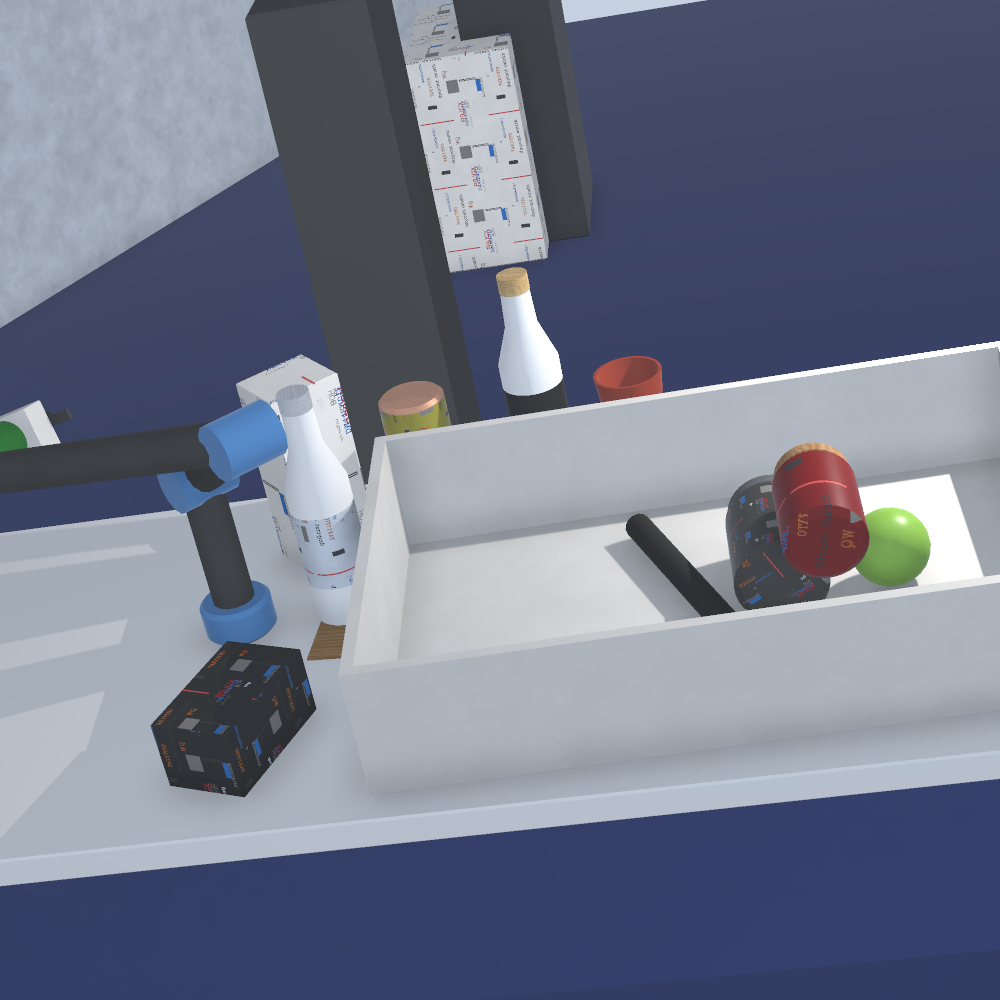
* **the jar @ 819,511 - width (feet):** 0.2
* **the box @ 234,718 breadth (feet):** 0.3
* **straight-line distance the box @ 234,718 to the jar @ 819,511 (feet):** 1.7
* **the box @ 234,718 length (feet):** 0.5
